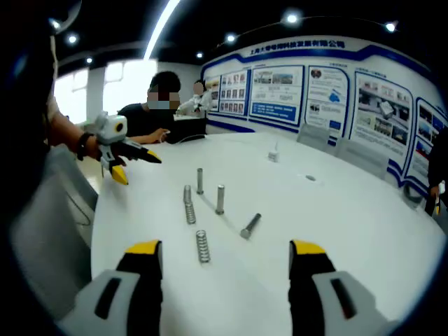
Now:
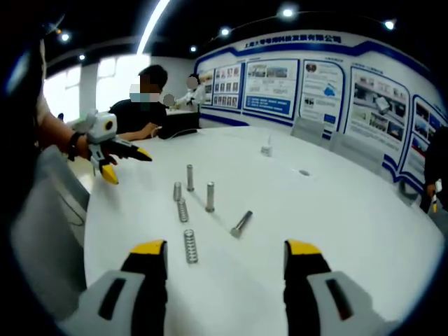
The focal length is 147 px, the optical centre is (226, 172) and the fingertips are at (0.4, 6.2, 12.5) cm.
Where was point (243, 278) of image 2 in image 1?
[251, 278]
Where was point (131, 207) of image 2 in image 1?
[140, 208]
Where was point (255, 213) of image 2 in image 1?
[264, 216]
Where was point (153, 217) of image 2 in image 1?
[162, 218]
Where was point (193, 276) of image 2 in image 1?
[203, 276]
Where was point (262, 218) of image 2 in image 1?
[271, 221]
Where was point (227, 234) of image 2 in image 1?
[236, 235]
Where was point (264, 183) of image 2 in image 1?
[271, 188]
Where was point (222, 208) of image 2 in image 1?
[232, 211]
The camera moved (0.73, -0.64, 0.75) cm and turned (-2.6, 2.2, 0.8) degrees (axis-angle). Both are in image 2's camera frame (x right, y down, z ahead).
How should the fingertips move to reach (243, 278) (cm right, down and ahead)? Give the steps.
Same point in image 1: (251, 278)
Lens distortion: too large to triangulate
Estimated depth ≈ 15.0 cm
Right of the camera ≈ 2.2 cm
Down from the camera ≈ 13.3 cm
Offset = (right, down, depth) - fingertips = (2.2, 13.3, 15.0) - (0.4, 6.2, 12.5) = (1.8, 7.1, 2.5) cm
Would closing now pinch that exact spot? no
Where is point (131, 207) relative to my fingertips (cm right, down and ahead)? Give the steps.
Same point in image 1: (140, 208)
Lens distortion: too large to triangulate
Estimated depth ≈ 23.8 cm
Right of the camera ≈ -18.6 cm
Down from the camera ≈ 6.8 cm
Offset = (right, down, depth) - fingertips = (-18.6, 6.8, 23.8) - (0.4, 6.2, 12.5) = (-19.0, 0.6, 11.3) cm
Would closing now pinch that exact spot? no
